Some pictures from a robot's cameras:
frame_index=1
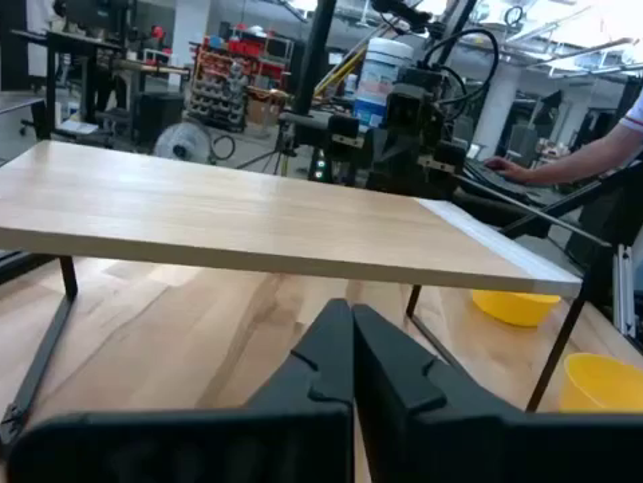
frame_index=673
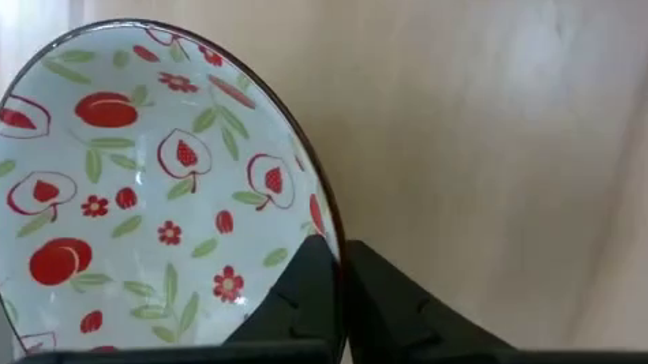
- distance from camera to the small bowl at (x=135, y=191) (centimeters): 15
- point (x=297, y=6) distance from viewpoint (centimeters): 18
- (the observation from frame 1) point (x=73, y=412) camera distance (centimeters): 29
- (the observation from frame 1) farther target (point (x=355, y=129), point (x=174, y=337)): point (x=355, y=129)
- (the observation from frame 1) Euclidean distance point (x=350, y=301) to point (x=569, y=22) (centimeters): 356
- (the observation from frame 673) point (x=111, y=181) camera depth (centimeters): 14
